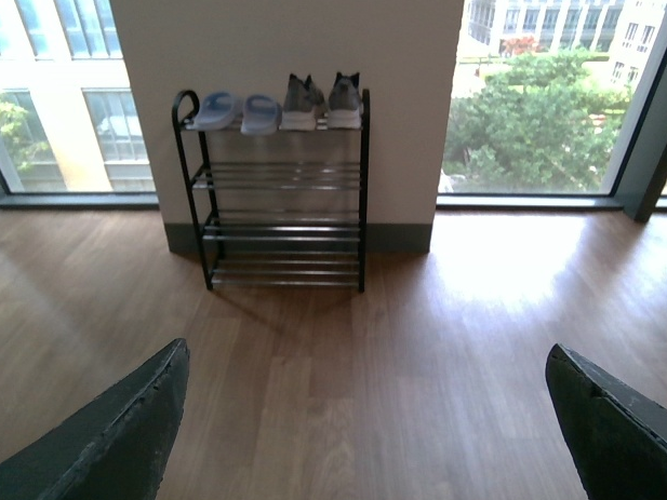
<question>Can you see whether pixel x=187, y=364 or pixel x=414, y=427 is farther from the camera? Format: JSON</question>
<answer>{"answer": "pixel x=414, y=427"}</answer>
<question>Does pixel x=465, y=235 or pixel x=471, y=381 sit farther from the camera? Format: JSON</question>
<answer>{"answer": "pixel x=465, y=235"}</answer>
<question>I'd like the distance from the camera to pixel x=569, y=77. I need it in mm. A rough figure will do. Format: JSON</question>
<answer>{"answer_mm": 1606}</answer>
<question>Who is nearer to the camera, pixel x=412, y=491 or pixel x=485, y=316? Format: JSON</question>
<answer>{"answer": "pixel x=412, y=491"}</answer>
<question>Could you tell me how far apart pixel x=471, y=381 and pixel x=465, y=235 really are? I need it in mm. A rough figure will do. Format: JSON</question>
<answer>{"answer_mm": 694}</answer>
<question>Let me check the distance from pixel x=187, y=364 to pixel x=569, y=77. I need it in mm. A rough figure will do. Format: JSON</question>
<answer>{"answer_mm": 1887}</answer>
